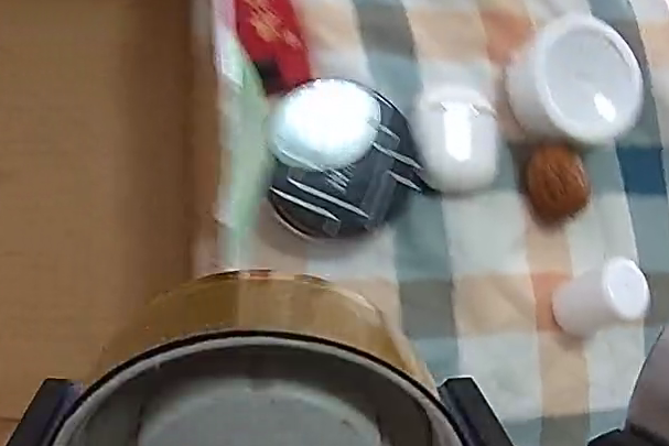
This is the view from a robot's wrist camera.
> Dragging the white lidded jar to the left in the image: away from the centre or toward the centre?
toward the centre
> If the photo is flipped horizontally, on which side of the walnut would the black round compact appear: right or left?
right
> If the black round compact tows the small white cap near (601, 295) behind it, which way is the pair heading in the image, right or left?
left
> If a strip of tape covers one side edge of the picture far enough to hide the walnut but not the red packet near (270, 25), which edge is it on: right or left?
right
> With x counting up from the image's left edge, would assigning the red packet near (270, 25)'s x to the white lidded jar by mistake give an x that is too large or too small?
too small
